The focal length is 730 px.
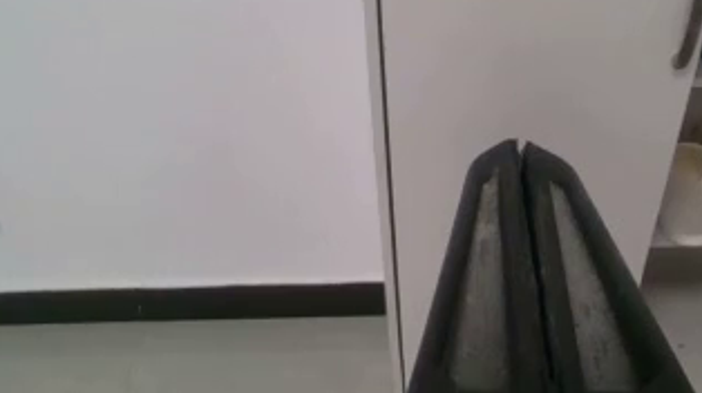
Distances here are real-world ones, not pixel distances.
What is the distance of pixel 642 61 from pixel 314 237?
55.5 cm

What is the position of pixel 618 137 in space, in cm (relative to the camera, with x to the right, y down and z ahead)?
(19.7, -4.4, 52.1)

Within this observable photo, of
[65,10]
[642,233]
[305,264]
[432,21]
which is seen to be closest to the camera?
[432,21]

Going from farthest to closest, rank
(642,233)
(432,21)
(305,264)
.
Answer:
1. (305,264)
2. (642,233)
3. (432,21)

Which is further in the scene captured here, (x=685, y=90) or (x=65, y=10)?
(x=65, y=10)

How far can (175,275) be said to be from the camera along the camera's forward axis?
3.305 ft

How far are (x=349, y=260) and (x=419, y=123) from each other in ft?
1.583

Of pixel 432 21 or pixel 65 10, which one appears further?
pixel 65 10

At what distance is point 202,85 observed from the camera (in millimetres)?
814

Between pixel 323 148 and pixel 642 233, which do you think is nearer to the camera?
pixel 642 233

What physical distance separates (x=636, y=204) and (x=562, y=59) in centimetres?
15.8

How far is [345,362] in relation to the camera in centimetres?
98.6

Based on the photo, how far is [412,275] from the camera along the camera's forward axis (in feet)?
2.039

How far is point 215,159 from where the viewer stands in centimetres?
87.8

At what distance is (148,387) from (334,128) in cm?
43.1

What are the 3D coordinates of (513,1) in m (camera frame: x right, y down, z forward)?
(0.102, -0.123, 0.451)

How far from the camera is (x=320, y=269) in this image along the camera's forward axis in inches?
39.01

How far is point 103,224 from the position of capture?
958 millimetres

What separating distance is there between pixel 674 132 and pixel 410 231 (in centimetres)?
21.7

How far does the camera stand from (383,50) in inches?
18.75

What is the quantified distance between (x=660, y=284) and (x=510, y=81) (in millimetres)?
510

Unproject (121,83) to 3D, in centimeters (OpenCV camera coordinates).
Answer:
(-23.8, -12.0, 82.0)

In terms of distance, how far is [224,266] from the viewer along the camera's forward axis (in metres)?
0.994
